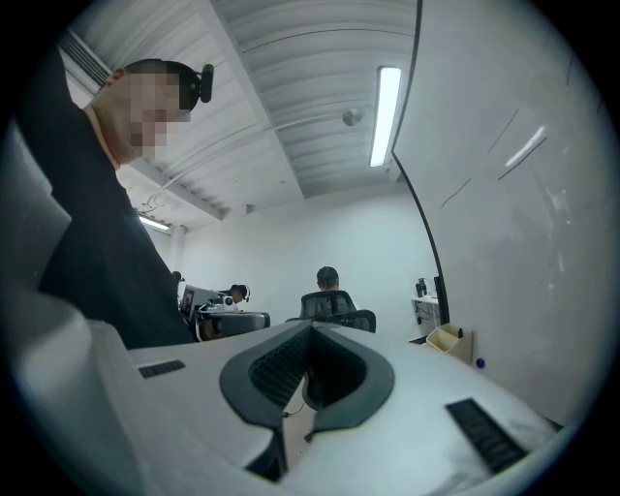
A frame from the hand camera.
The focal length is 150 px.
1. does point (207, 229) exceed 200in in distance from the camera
No
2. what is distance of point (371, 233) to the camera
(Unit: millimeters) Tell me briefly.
The range from the camera to point (371, 233) is 2243mm.
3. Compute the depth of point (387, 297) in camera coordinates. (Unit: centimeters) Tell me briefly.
Point (387, 297) sits 194cm from the camera.
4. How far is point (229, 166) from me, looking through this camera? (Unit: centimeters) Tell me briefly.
The distance from the camera to point (229, 166) is 180cm.
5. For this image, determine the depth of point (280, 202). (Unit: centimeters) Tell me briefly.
The depth of point (280, 202) is 271cm.
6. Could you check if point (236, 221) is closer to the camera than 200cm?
No
